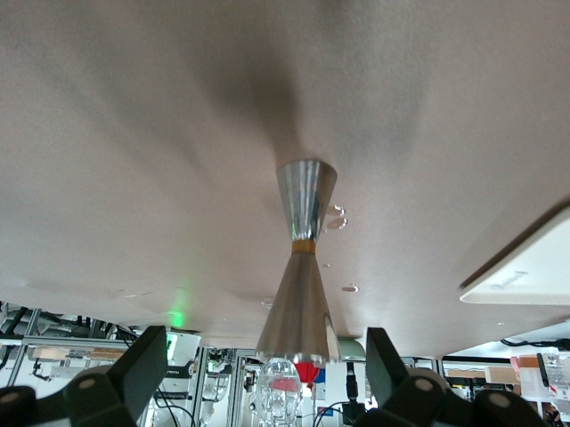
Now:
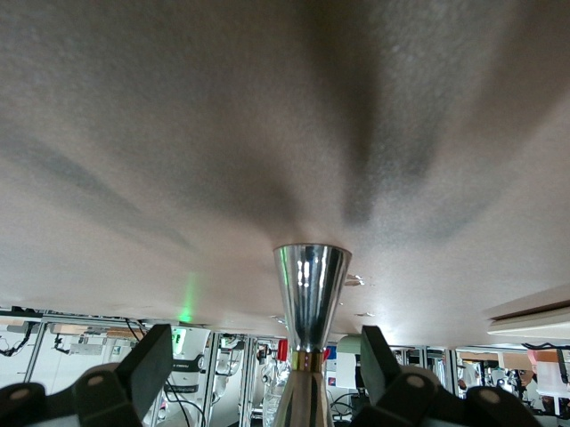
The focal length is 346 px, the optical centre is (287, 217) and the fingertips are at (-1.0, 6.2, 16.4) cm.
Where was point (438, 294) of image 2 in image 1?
[411, 240]
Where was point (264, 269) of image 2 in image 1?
[266, 203]
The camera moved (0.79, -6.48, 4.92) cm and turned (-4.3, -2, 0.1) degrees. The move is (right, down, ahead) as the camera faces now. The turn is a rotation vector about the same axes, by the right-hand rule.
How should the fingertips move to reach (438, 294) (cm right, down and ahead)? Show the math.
Same point in image 1: (411, 240)
Lens distortion: small
Corrected for the turn = (411, 240) rotated by (4.3, 2, -0.1) degrees = (425, 214)
Shift in y = 214 - 294 = -80 px
Pixels from centre = 214 - 217 = -3 px
Depth = (focal length · move down - pixels from centre · move ahead) / shift = (346 · (-6.48) - (-3) · 4.92) / (-80) = (-2242.08 - (-14.76)) / (-80) = -2227.32 / (-80) = 27.8 cm
Right of the camera = (x - centre x) · depth / focal length = (438 - 287) · 27.8 / 346 = 12.1 cm
Down from the camera = (y - centre y) · depth / focal length = (294 - 217) · 27.8 / 346 = 6.2 cm
Offset = (right, down, depth) - fingertips = (12.1, 6.2, 27.8) - (-1.0, 6.2, 16.4) = (13.1, 0.0, 11.4) cm
Would closing now pinch that exact spot? no
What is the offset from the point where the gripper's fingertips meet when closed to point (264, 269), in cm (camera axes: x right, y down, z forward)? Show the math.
Same point in image 1: (266, 203)
Lens distortion: small
Corrected for the turn = (266, 203) rotated by (4.3, 2, -0.1) degrees = (278, 177)
Shift in y = 177 - 269 = -92 px
Pixels from centre = 177 - 217 = -40 px
Depth = (focal length · move down - pixels from centre · move ahead) / shift = (346 · (-6.48) - (-40) · 4.92) / (-92) = (-2242.08 - (-196.8)) / (-92) = -2045.28 / (-92) = 22.2 cm
Right of the camera = (x - centre x) · depth / focal length = (264 - 287) · 22.2 / 346 = -1.5 cm
Down from the camera = (y - centre y) · depth / focal length = (269 - 217) · 22.2 / 346 = 3.3 cm
Offset = (right, down, depth) - fingertips = (-1.5, 3.3, 22.2) - (-1.0, 6.2, 16.4) = (-0.5, -2.9, 5.8) cm
Would closing now pinch that exact spot? no
